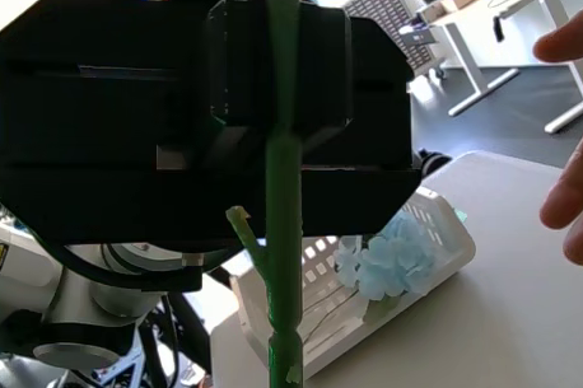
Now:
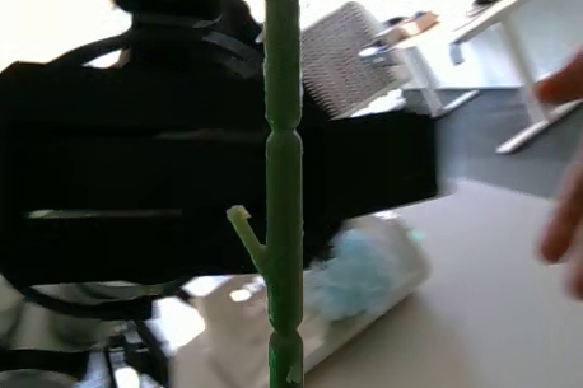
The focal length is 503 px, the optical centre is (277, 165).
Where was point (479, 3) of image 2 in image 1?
out of view
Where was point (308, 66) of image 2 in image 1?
hidden
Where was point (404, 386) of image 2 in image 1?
[447, 369]
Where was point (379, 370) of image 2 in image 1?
[421, 352]
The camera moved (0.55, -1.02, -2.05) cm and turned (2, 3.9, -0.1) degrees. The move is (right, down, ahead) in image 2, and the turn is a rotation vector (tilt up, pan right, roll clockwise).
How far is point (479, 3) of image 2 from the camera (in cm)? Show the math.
In image 1: out of view, so can't triangulate
Estimated depth ≈ 274.9 cm
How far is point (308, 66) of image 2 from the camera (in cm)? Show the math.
In image 1: hidden, so can't triangulate
Estimated depth ≈ 477.8 cm
